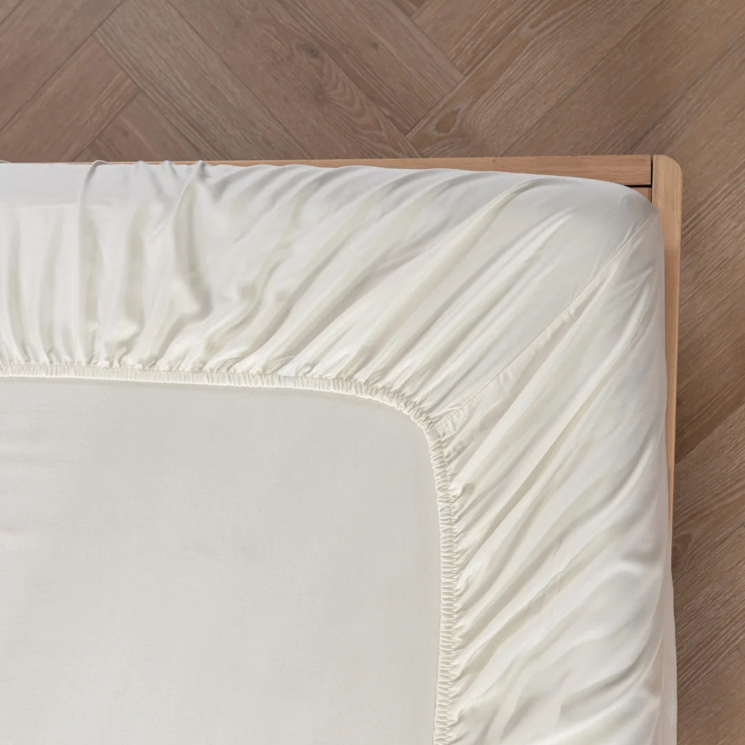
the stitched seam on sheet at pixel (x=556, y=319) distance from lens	1.18m
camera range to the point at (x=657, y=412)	1.17m
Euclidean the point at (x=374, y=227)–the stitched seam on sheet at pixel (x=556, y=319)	0.21m
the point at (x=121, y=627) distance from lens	1.21m
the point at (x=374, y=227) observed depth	1.21m
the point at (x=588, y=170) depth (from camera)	1.34m
